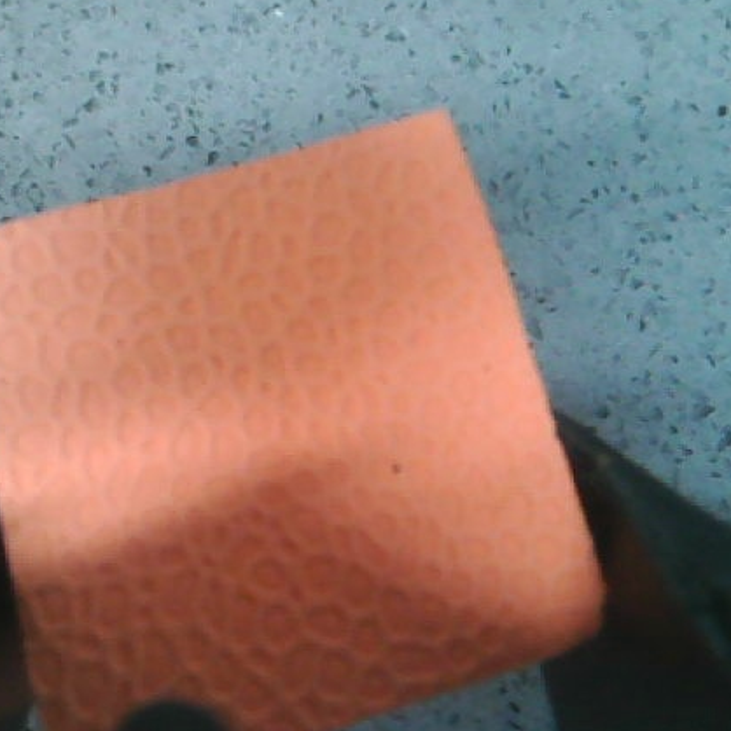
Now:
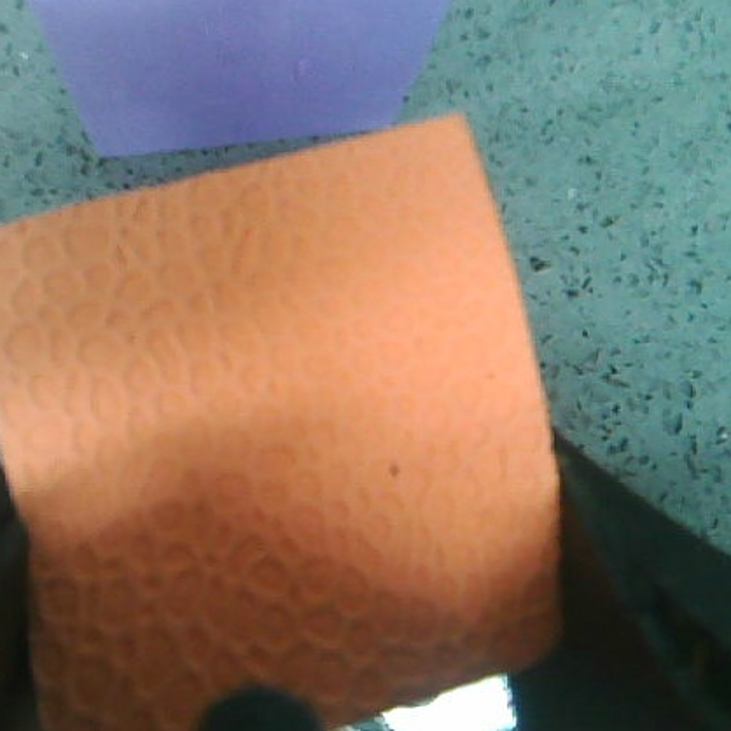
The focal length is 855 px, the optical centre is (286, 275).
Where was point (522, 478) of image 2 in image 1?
moved
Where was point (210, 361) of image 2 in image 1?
moved
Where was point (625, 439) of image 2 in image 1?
out of view
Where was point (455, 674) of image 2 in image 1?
moved
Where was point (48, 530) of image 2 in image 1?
moved
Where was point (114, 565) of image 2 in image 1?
moved
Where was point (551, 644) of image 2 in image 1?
on the gripper
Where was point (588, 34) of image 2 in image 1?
out of view
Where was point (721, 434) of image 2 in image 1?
out of view
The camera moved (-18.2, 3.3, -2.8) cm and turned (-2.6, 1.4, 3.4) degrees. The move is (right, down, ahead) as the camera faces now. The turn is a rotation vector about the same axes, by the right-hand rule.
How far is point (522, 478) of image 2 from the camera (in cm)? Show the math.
In image 1: it moved, so can't triangulate
Depth: about 9.2 cm
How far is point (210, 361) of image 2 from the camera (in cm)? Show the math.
In image 1: it moved, so can't triangulate
Depth: about 9.1 cm
